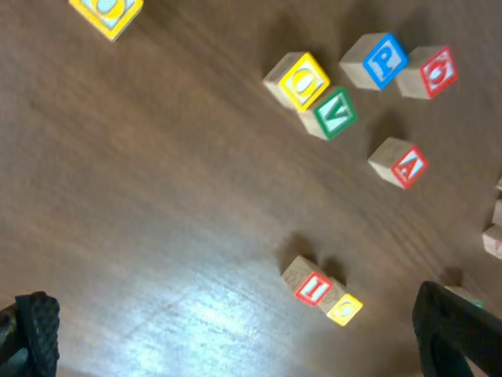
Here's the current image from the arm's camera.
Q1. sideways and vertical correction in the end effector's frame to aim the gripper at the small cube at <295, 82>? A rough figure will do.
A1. To center the small cube at <295, 82> on the tool axis, the gripper moves 0.05 metres right and 0.03 metres up.

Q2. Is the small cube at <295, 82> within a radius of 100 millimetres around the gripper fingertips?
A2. No

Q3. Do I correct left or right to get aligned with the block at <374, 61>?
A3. To line up with the block at <374, 61>, the gripper must shift right.

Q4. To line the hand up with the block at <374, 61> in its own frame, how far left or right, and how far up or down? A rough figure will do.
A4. The sideways and vertical offset from the gripper's axis to the block at <374, 61> is 0.11 metres right and 0.05 metres up.

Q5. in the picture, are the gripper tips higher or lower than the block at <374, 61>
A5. In the picture, the gripper tips appear lower than the block at <374, 61>.

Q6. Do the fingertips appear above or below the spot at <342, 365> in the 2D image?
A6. The fingertips appear above the spot at <342, 365> in the 2D image.

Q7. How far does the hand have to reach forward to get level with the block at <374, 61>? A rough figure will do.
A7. The fingertips would come level with the block at <374, 61> after a forward move of 0.20 metres.

